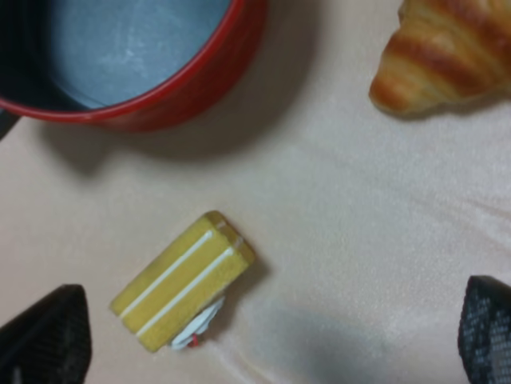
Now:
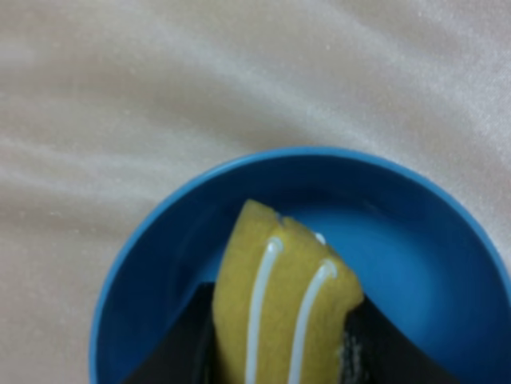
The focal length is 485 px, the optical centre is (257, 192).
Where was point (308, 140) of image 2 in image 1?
out of view
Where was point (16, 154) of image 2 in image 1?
out of view
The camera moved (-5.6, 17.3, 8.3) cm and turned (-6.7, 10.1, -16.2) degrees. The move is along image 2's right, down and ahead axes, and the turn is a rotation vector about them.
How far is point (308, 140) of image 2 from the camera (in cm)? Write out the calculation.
Same point in image 1: out of view, so can't triangulate
Depth ≈ 17.7 cm
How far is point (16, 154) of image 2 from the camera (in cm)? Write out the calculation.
Same point in image 1: out of view, so can't triangulate
Depth ≈ 17.7 cm
